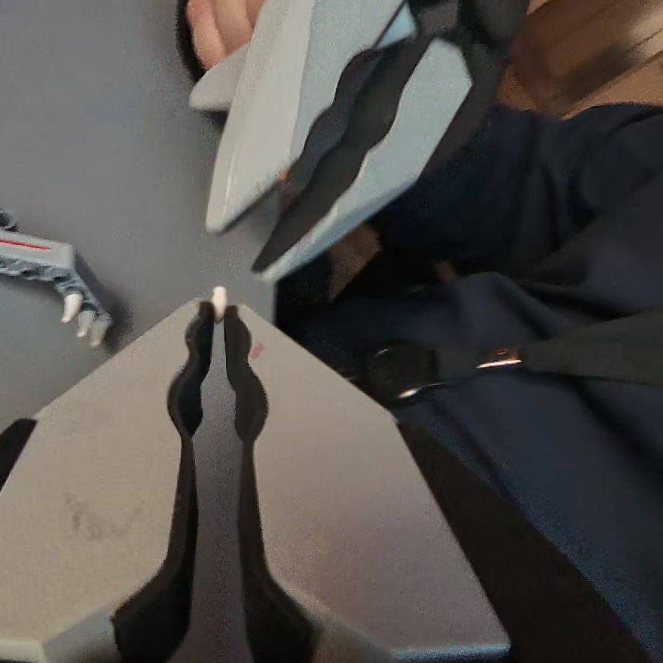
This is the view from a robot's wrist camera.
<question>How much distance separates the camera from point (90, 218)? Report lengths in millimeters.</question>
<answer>I'd say 192 millimeters.</answer>
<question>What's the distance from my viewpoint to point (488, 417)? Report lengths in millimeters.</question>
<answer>Roughly 266 millimeters from the viewpoint.</answer>
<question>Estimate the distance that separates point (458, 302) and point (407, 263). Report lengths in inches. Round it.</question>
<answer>roughly 8 inches</answer>
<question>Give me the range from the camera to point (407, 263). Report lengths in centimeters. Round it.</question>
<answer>51 centimeters from the camera.</answer>
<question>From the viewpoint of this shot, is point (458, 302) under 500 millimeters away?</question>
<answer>Yes</answer>
